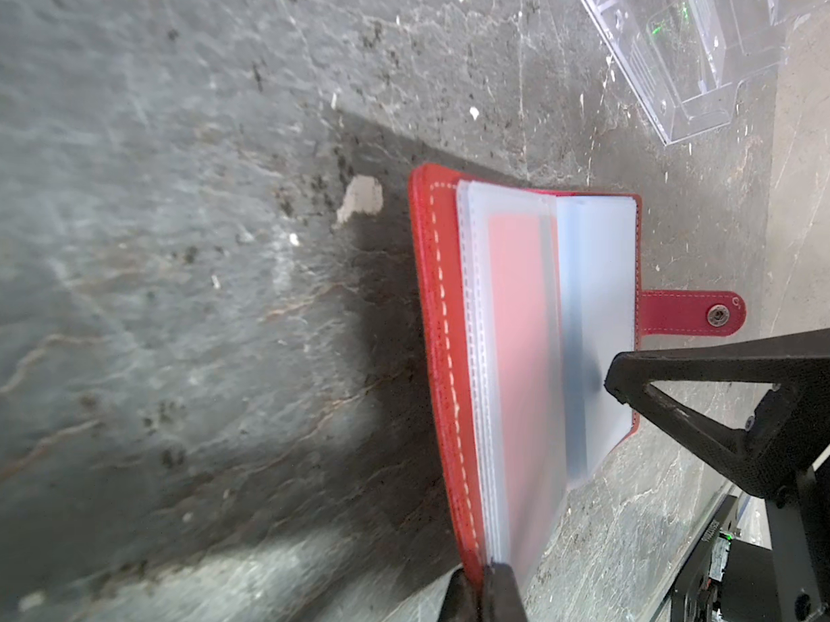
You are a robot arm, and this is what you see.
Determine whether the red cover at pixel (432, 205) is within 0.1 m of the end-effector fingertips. yes
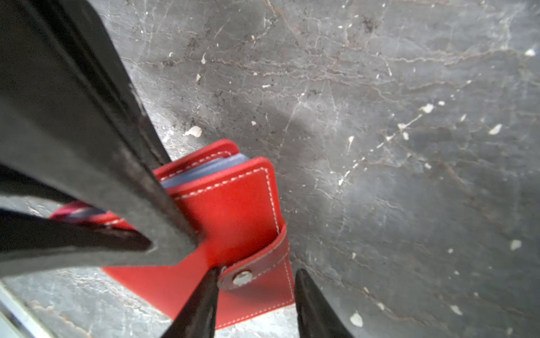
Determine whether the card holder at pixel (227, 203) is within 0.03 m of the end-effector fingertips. no
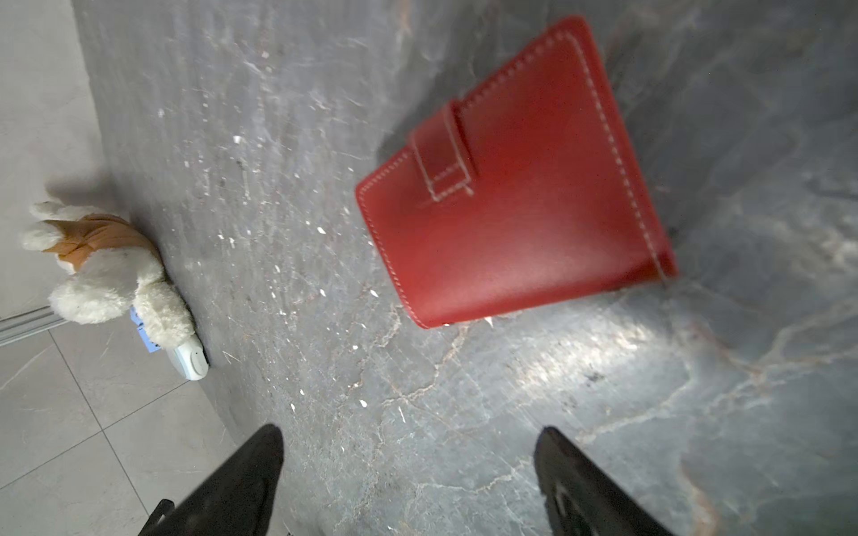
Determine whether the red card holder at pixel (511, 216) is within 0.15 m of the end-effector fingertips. yes
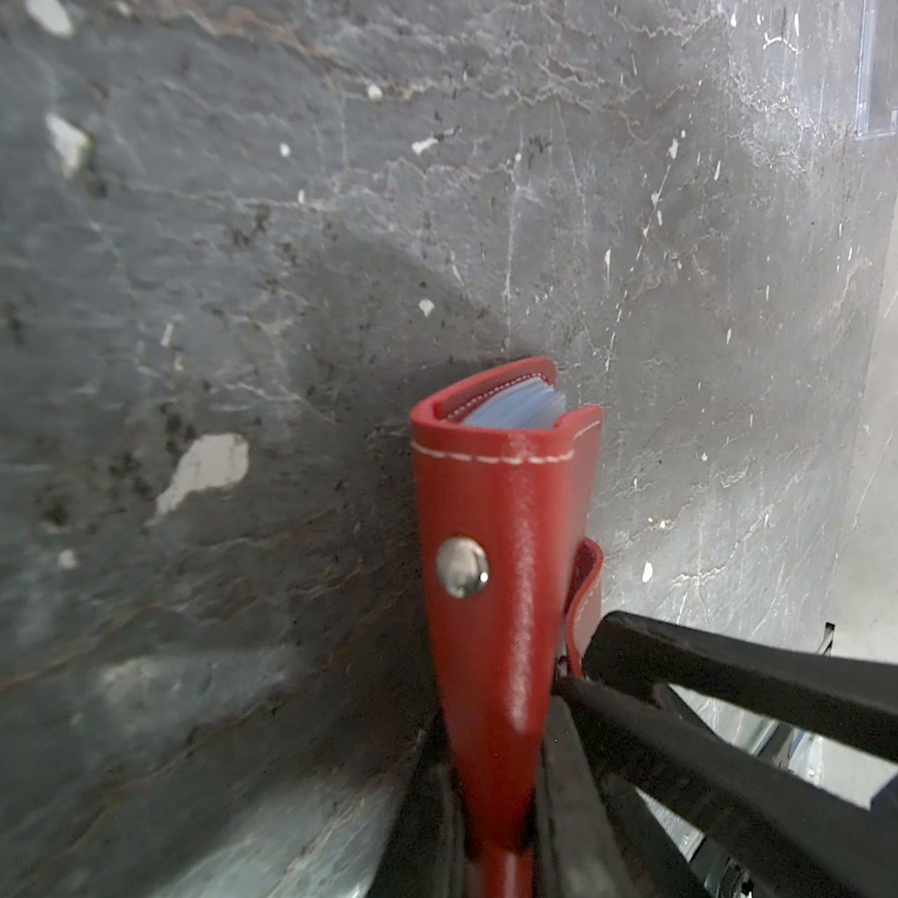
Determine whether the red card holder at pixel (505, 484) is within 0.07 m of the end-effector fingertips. yes
